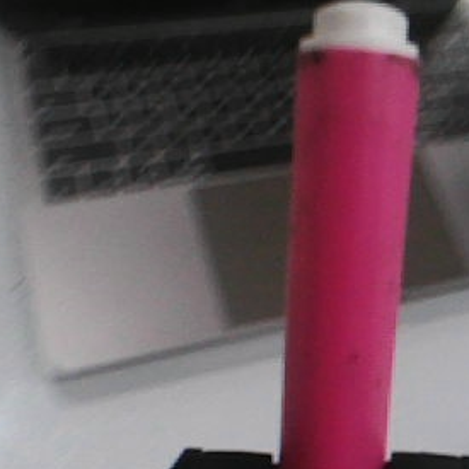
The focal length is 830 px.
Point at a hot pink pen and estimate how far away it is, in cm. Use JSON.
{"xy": [358, 60], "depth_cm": 9.1}
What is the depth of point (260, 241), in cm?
43.2
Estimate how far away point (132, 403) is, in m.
0.385
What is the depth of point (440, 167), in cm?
48.2
